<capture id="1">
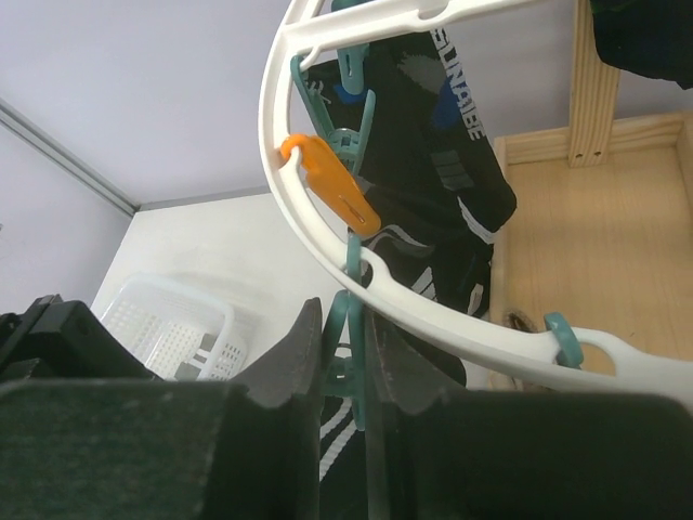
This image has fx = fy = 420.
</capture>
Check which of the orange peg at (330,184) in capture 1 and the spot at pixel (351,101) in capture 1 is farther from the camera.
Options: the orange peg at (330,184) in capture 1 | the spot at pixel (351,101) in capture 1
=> the spot at pixel (351,101) in capture 1
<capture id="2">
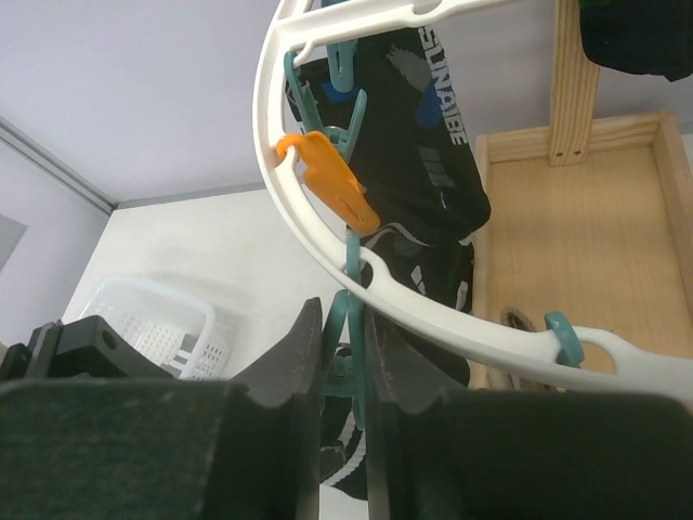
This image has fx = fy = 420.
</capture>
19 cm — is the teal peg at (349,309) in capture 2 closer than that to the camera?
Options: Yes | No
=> Yes
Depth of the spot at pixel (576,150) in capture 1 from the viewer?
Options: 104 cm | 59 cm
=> 59 cm
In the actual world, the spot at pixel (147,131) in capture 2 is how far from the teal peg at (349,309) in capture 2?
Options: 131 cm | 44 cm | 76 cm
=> 76 cm
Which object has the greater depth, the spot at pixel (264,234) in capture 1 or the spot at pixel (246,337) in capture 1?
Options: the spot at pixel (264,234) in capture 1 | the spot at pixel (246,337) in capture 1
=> the spot at pixel (264,234) in capture 1
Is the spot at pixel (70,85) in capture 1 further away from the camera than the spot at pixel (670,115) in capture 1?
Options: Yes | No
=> Yes
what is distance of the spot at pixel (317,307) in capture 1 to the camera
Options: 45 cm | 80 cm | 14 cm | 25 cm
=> 14 cm
